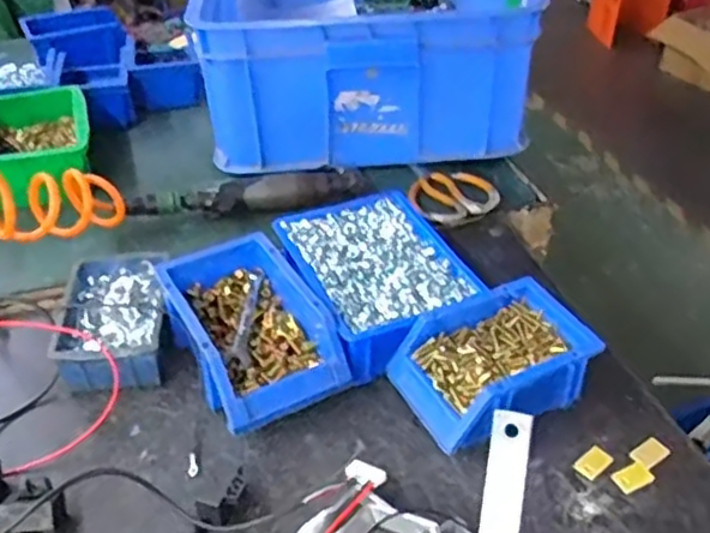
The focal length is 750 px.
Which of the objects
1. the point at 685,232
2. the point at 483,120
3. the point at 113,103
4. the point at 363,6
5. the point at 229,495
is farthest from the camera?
the point at 685,232

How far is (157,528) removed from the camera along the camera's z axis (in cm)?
56.6

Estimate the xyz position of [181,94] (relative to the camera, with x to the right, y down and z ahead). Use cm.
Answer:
(-25.1, -25.0, 108.5)

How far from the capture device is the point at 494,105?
3.001 ft

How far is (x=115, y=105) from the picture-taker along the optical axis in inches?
40.38

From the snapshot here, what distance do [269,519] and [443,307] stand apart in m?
0.23

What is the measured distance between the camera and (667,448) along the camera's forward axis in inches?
24.41

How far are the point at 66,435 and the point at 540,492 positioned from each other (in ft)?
1.32

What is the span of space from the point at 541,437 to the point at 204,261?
0.35 meters

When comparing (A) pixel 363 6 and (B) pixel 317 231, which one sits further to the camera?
(A) pixel 363 6

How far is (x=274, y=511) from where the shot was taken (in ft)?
1.89

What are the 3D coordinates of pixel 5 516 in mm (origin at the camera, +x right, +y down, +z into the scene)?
(-254, 182, 544)

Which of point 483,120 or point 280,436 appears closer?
point 280,436

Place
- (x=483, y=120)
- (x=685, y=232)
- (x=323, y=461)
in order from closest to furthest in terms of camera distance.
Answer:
1. (x=323, y=461)
2. (x=483, y=120)
3. (x=685, y=232)

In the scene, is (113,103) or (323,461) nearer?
(323,461)

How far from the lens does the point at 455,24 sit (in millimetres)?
845

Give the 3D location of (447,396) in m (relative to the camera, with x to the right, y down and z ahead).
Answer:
(0.076, 0.107, 0.614)

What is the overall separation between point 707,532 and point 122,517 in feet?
1.45

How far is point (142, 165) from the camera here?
38.98 inches

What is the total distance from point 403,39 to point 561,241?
1.45 m

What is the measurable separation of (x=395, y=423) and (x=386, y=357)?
0.188 ft

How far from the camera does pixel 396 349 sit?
0.66 m

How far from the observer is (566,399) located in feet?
2.08
